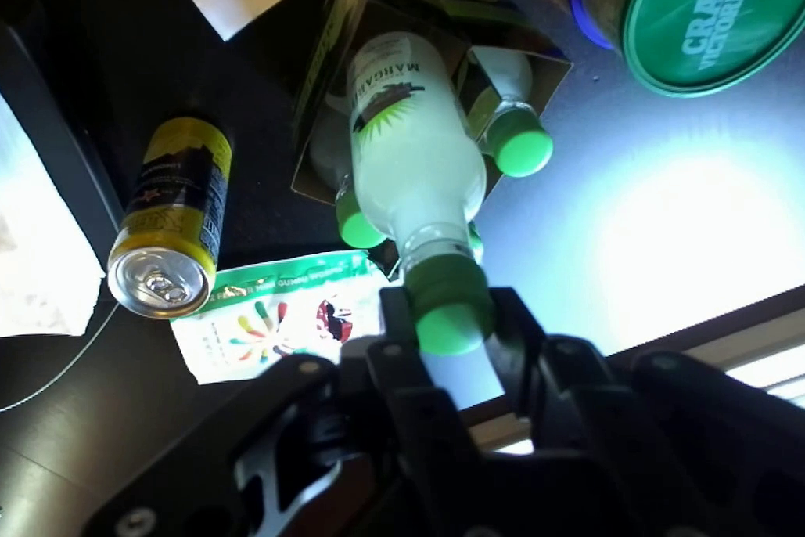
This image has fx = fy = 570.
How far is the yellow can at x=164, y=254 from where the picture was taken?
11.8 inches
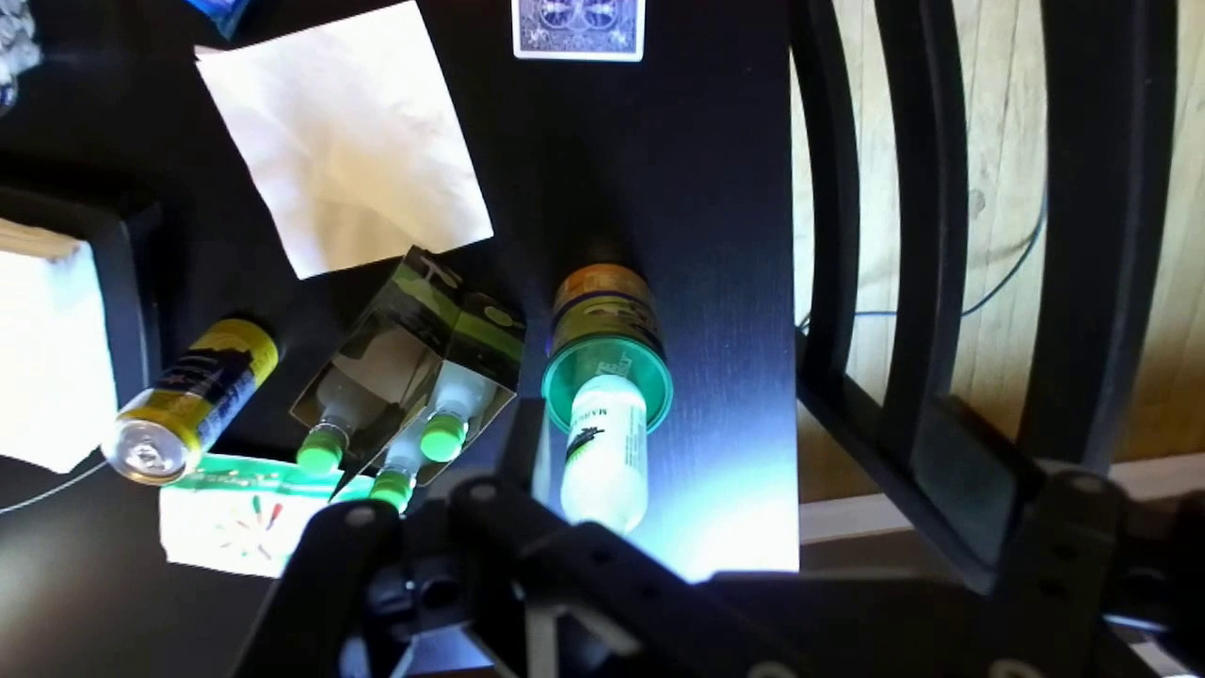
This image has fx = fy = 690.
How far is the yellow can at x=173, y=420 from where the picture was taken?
17.7 inches
